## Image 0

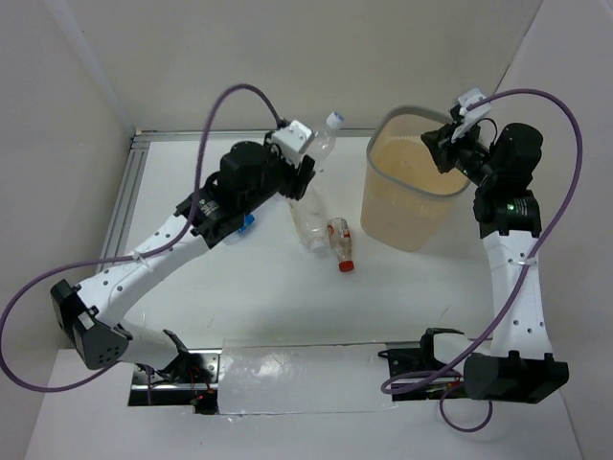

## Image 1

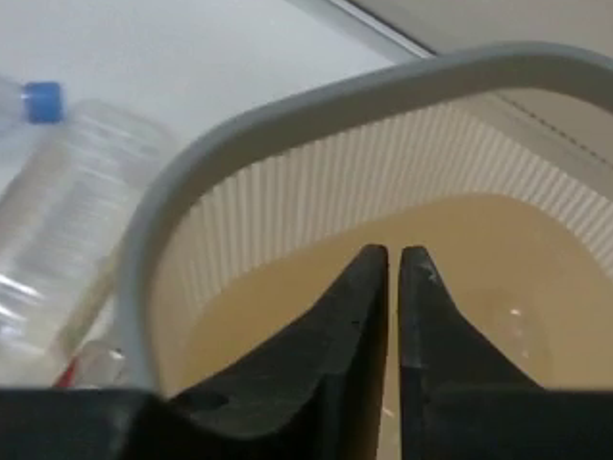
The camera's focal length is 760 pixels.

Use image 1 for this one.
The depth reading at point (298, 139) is 11.7 inches.
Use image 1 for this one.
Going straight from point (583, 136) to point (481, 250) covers 4.0 inches.
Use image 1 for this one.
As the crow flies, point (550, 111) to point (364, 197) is 3.8 inches.
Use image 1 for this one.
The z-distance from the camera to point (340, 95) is 11.4 inches.
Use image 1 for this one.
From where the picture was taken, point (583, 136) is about 13.6 inches away.
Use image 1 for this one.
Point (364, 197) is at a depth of 13.9 inches.
